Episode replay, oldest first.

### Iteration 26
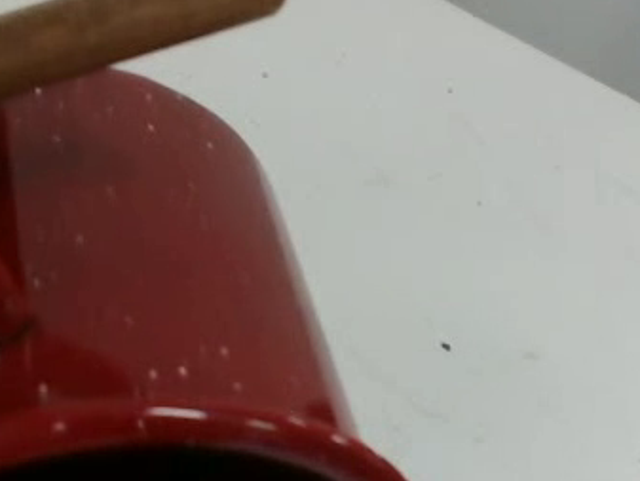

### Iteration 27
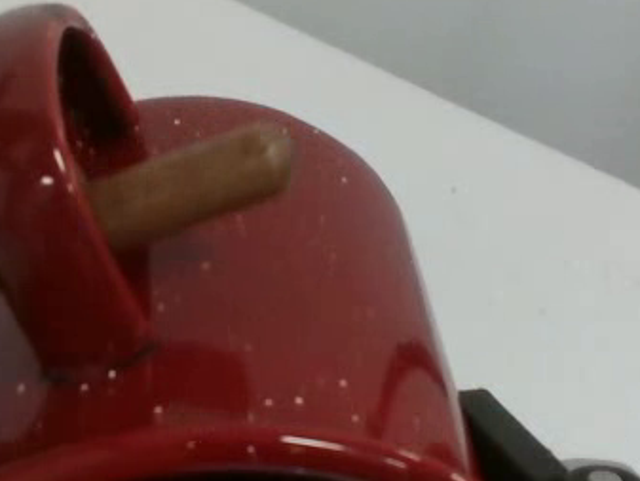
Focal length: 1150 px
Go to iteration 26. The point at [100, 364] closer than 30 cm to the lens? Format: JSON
{"result": true}

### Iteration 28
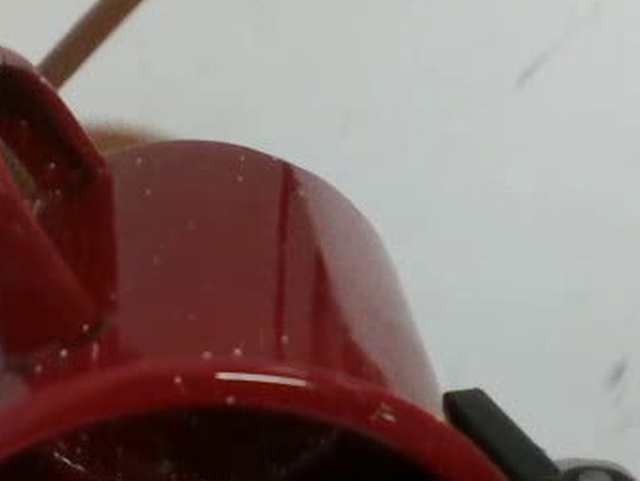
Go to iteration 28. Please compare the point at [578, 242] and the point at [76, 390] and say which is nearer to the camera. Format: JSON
{"result": "point at [76, 390]"}

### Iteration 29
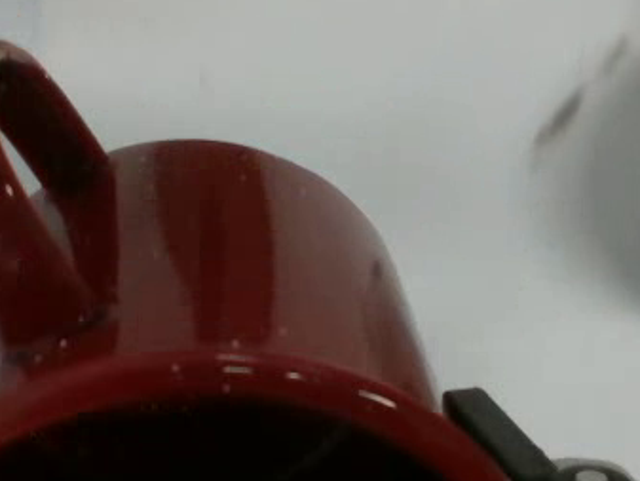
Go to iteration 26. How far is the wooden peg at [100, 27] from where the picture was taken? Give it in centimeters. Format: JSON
{"result_cm": 13.7}
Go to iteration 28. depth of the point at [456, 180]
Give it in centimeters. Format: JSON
{"result_cm": 48.8}
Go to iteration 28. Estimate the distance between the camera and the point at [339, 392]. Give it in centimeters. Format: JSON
{"result_cm": 12.8}
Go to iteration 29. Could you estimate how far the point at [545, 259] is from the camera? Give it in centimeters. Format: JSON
{"result_cm": 36.8}
